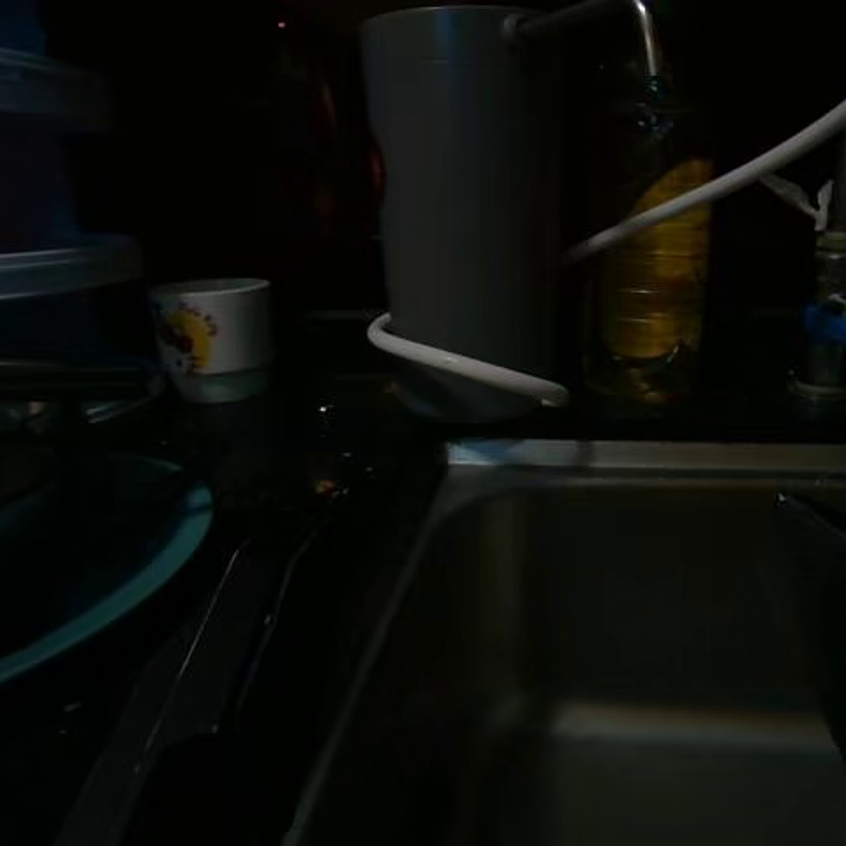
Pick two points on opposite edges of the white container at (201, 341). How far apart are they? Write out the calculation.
True size: about 7.4 cm
Edge pixels: (160, 344), (271, 337)
Size in the image = sqrt((271 - 160)^2 + (344 - 337)^2) = 111 px
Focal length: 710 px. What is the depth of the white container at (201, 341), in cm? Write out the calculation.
Depth = focal length * true size / size in the image = 710 * 7.4 / 111 = 47.3 cm
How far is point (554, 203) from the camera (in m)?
0.435
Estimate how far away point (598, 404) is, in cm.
48.7
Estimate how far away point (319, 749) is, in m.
0.235
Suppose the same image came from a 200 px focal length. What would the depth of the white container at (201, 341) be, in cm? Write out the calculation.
Depth = focal length * true size / size in the image = 200 * 7.4 / 111 = 13.3 cm
